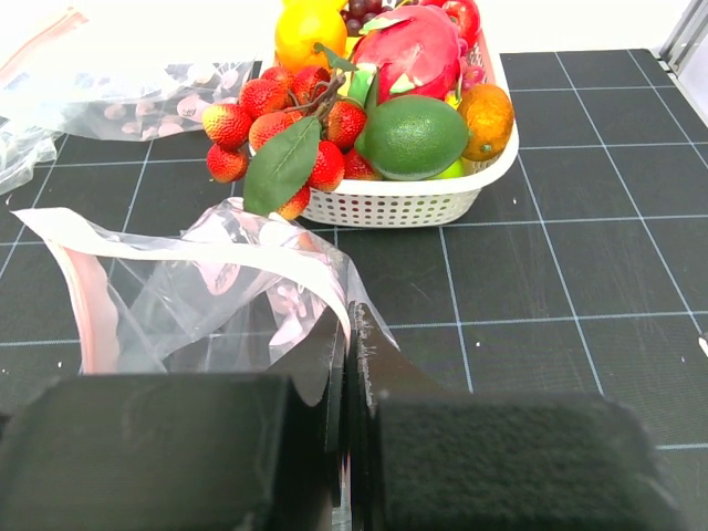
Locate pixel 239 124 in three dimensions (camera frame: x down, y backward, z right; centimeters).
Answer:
(-11.4, -34.9, -9.4)

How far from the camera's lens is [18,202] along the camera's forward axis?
45.0 cm

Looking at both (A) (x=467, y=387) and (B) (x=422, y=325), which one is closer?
(A) (x=467, y=387)

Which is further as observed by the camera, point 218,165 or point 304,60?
point 304,60

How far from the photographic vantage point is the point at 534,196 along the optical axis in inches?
17.84

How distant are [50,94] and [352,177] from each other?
0.301 meters

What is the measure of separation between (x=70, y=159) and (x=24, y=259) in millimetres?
135

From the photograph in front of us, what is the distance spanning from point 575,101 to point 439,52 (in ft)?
0.912

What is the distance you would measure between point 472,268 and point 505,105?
0.472ft

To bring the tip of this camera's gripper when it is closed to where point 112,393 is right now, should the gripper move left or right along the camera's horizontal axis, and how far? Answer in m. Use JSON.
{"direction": "left", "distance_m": 0.016}

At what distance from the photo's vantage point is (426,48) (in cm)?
35.3

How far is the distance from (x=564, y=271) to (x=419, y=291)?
139mm

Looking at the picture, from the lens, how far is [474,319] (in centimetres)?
37.6

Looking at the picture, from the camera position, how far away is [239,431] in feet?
0.104

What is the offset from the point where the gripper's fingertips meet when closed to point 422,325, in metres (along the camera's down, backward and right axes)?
(0.034, -0.223, 0.060)

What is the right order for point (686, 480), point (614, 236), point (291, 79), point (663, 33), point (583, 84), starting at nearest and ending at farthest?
point (686, 480) → point (291, 79) → point (614, 236) → point (583, 84) → point (663, 33)

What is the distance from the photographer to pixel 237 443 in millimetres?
31

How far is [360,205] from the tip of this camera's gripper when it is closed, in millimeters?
241

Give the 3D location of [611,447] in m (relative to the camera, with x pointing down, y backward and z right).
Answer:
(0.013, -0.031, 0.019)

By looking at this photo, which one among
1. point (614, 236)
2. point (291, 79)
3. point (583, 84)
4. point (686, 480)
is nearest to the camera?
point (686, 480)

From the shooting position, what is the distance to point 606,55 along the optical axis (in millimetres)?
595

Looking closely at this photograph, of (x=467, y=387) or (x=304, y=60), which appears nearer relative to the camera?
(x=467, y=387)

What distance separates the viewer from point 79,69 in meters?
0.386

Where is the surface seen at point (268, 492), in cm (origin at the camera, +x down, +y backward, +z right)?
(1.7, -3.2, -0.6)

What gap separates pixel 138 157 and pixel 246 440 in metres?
0.531

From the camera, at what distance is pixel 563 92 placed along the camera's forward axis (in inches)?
21.67

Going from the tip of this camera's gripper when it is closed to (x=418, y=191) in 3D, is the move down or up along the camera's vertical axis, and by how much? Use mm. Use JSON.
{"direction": "up", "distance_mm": 76}
